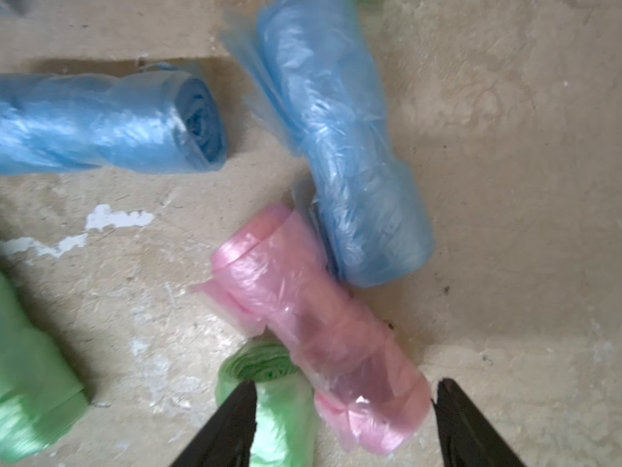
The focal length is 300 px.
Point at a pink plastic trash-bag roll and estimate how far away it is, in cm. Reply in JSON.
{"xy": [274, 287], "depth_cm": 11.0}
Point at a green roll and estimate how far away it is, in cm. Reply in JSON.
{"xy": [11, 385], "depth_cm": 13.1}
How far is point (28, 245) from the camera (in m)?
0.152
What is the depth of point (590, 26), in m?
0.127
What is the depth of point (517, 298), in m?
0.141
